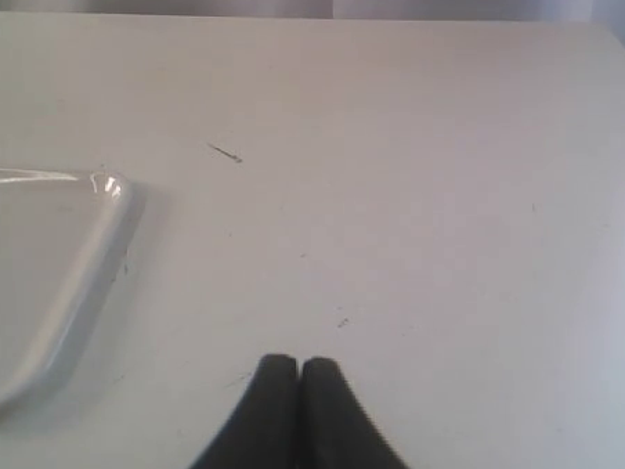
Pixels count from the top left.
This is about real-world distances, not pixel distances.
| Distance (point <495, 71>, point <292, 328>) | 13.6 inches. |
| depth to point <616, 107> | 20.8 inches. |
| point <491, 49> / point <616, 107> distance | 5.3 inches. |
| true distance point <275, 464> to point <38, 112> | 20.3 inches. |
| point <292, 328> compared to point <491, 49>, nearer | Point <292, 328>. |
